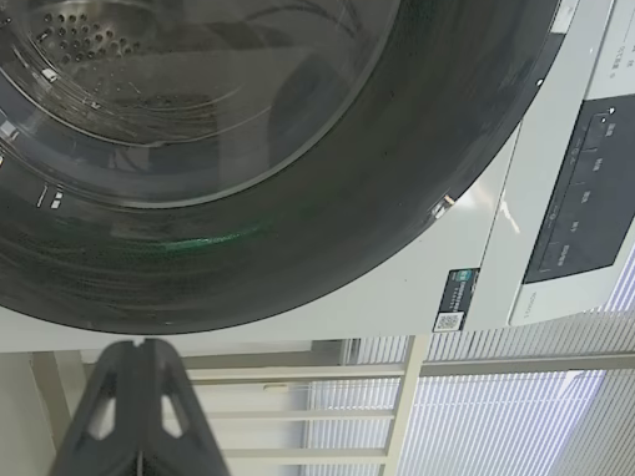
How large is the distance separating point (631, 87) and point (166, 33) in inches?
12.54

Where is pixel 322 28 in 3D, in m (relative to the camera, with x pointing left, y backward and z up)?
(-0.002, -0.410, 0.131)

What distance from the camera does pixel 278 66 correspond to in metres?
0.421

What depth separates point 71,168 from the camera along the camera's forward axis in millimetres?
429

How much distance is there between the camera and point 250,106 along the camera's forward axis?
43.2 cm

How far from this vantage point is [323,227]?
44.7cm

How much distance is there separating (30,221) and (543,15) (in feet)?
1.089

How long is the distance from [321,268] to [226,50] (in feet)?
0.540

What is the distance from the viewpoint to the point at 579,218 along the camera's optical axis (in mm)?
544

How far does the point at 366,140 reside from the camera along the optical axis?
1.422 ft

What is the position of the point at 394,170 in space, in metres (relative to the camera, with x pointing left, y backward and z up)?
(-0.049, -0.437, 0.043)

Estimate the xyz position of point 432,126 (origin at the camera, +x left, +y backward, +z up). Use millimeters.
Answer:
(-69, -422, 68)

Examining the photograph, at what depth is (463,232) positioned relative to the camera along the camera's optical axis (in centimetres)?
51.9

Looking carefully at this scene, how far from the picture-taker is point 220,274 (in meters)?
0.443

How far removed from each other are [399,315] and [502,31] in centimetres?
25.1

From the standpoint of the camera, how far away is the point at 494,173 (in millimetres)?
495
